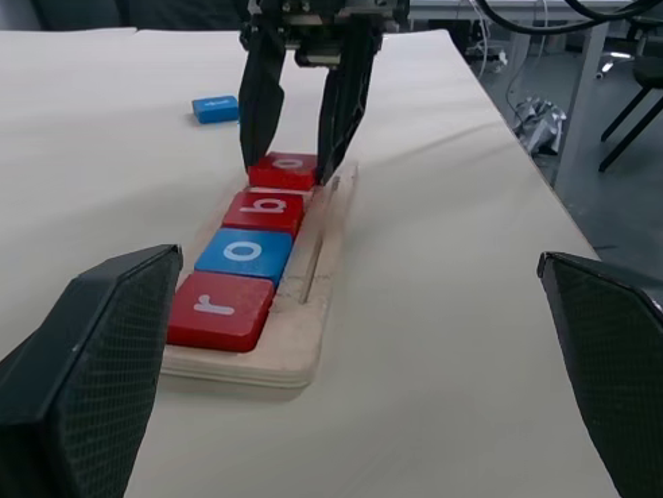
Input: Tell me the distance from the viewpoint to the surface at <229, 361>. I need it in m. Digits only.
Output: 0.150
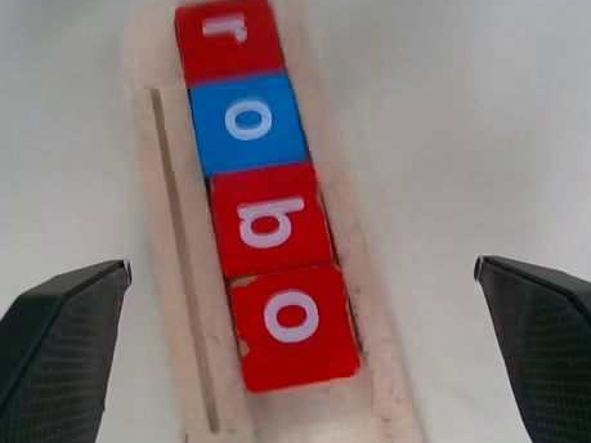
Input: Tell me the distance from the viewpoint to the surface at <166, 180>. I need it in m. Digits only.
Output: 0.151
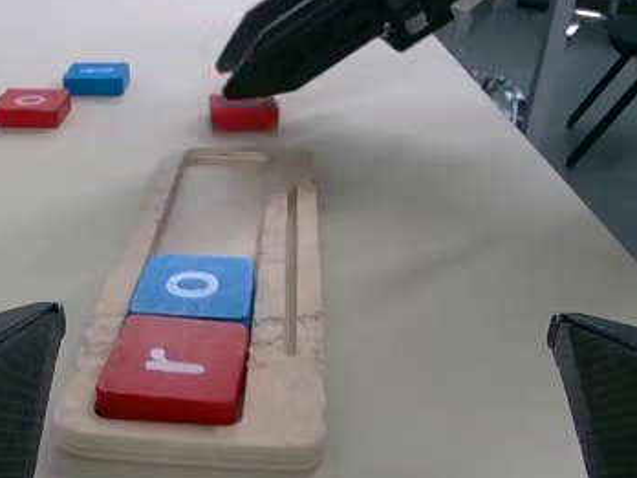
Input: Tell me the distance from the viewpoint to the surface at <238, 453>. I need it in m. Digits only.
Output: 0.142
